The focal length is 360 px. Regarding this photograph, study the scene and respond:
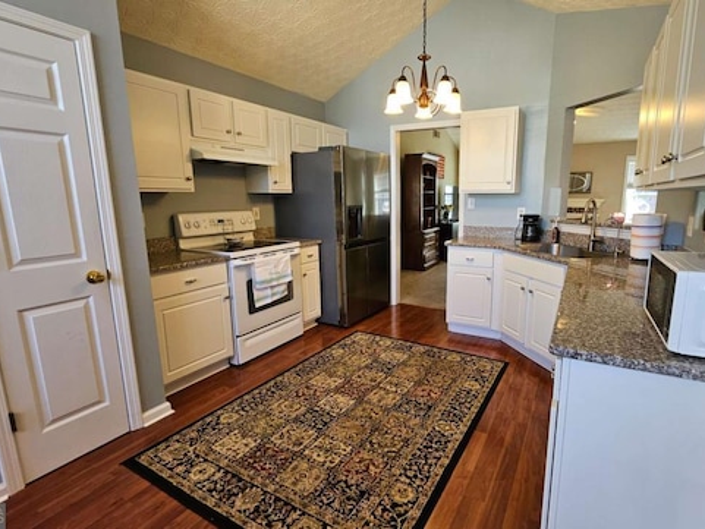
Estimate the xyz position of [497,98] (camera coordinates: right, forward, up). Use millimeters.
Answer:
(1456, 3452, 1641)

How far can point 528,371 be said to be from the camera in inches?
104

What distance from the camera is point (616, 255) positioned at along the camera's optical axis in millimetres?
2401

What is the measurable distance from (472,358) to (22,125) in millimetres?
2988

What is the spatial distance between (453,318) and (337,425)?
1742mm

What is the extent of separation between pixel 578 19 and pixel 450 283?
2.51 metres

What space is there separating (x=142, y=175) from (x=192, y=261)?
2.25 feet

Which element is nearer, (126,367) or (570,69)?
(126,367)

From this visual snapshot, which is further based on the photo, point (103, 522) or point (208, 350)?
point (208, 350)

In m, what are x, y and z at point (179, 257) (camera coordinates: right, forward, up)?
(-1.24, 2.86, 0.05)

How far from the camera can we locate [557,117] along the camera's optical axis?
10.2 ft

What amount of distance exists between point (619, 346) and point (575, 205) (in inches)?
264

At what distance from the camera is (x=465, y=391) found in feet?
7.86

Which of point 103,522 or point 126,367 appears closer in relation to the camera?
point 103,522

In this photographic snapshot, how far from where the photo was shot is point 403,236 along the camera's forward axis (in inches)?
251

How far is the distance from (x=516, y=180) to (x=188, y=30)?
9.85 feet

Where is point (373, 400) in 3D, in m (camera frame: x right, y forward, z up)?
(0.15, 2.36, -0.88)

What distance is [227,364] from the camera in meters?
3.05

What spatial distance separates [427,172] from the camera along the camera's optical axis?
6.19m

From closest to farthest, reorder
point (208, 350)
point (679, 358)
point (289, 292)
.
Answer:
point (679, 358), point (208, 350), point (289, 292)

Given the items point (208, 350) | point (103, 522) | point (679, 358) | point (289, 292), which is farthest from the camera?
point (289, 292)

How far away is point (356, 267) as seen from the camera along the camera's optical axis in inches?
151

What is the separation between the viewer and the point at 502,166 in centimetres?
325
